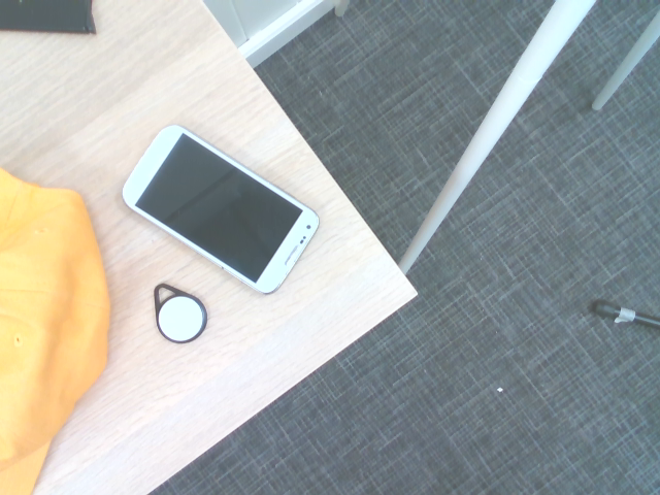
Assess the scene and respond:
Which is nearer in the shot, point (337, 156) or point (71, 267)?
point (71, 267)

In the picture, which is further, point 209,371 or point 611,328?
point 611,328

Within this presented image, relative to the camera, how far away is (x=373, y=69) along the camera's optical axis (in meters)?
1.21

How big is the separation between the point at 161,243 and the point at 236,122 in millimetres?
104

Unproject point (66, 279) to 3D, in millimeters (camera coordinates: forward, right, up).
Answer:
(397, -167, -24)

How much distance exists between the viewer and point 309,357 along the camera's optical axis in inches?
17.52

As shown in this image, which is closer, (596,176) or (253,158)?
(253,158)

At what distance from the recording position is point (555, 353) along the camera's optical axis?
1.16 metres

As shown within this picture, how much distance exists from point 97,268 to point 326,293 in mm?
156

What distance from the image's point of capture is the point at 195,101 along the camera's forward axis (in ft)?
1.51

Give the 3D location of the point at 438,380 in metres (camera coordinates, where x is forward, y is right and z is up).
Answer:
(1.158, 0.198, -0.256)

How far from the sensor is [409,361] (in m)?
1.16

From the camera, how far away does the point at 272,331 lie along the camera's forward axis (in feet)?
1.47

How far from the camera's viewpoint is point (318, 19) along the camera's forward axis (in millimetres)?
1215

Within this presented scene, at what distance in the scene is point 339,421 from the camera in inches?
45.41

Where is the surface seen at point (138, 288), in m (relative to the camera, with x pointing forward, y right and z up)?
(0.451, -0.138, -0.034)

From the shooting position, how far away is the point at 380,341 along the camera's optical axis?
1.16 meters

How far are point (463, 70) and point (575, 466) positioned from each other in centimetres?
76.2

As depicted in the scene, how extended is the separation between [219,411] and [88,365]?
0.09m

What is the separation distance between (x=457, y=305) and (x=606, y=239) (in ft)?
0.99

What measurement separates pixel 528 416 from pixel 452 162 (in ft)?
1.61
